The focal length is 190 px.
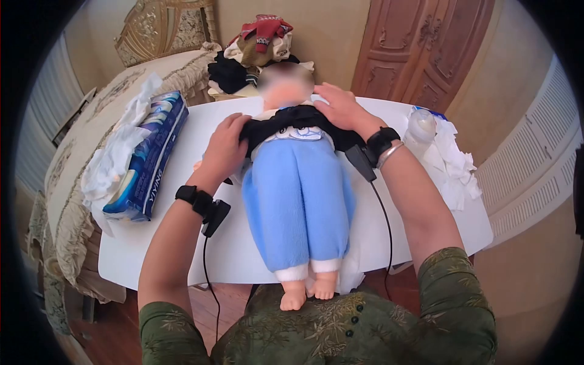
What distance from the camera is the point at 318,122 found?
350mm

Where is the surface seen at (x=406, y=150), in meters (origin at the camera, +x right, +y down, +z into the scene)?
(0.168, -0.067, 0.266)

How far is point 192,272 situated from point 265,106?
39.5 centimetres

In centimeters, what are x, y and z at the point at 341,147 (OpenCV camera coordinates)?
(8.3, -9.5, 38.4)

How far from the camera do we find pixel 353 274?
1.040ft

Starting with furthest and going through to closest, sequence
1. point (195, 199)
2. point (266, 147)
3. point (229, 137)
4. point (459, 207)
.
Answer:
point (459, 207)
point (266, 147)
point (229, 137)
point (195, 199)

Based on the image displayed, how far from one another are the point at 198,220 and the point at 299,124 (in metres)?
0.243

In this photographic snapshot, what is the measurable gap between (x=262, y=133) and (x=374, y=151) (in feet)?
0.677

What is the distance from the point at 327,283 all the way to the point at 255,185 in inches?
8.05

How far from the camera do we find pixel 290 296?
227 millimetres

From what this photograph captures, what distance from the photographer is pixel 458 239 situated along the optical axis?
193mm

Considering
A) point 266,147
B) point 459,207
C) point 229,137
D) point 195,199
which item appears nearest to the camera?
point 195,199

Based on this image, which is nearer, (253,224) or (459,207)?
(253,224)

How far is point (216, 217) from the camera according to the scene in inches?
11.70

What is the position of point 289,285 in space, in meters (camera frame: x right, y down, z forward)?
(-0.018, 0.134, 0.244)

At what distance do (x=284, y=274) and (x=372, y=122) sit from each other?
29.1cm

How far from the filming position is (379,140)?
0.910 feet

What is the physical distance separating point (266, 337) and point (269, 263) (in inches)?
4.48

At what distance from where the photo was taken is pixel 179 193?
0.808 feet

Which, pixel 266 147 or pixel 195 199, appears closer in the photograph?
pixel 195 199

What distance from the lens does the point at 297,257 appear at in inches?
9.85

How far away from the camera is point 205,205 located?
10.60 inches
